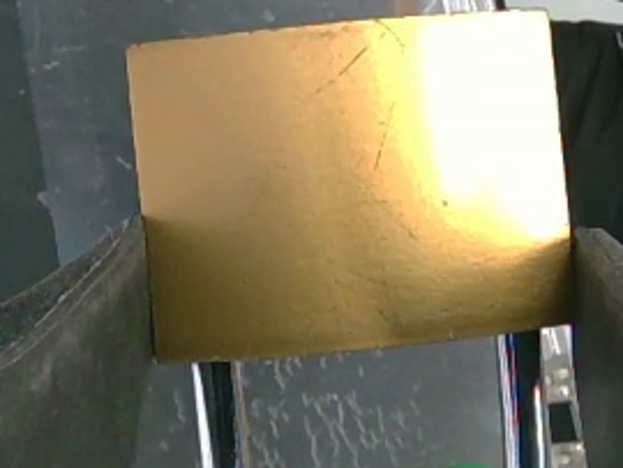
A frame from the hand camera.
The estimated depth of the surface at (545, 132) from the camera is 13.4 centimeters.
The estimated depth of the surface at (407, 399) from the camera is 57.9 centimeters.
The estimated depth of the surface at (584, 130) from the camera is 97.1 centimeters.
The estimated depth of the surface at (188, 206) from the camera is 13.8 centimeters.
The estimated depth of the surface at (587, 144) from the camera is 96.6 centimeters.
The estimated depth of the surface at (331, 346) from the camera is 13.6 centimeters.
